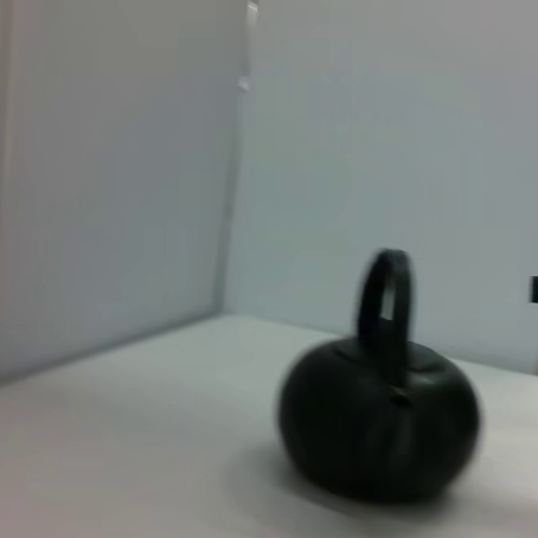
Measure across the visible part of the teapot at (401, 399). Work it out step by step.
Physical span ≈ 11.1 cm
Opposite edges: (325, 343), (472, 452)
Span in the image = √((472 − 325)² + (452 − 343)²) = 183 px
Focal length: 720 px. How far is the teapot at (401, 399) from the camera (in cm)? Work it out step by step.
Distance from the camera = focal length × physical span / span in the image = 720 × 11.1 / 183 = 43.7 cm
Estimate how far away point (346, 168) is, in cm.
87.9
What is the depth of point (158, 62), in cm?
67.2
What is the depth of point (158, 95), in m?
0.680
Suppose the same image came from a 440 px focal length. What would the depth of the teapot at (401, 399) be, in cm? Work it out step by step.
Distance from the camera = focal length × physical span / span in the image = 440 × 11.1 / 183 = 26.7 cm
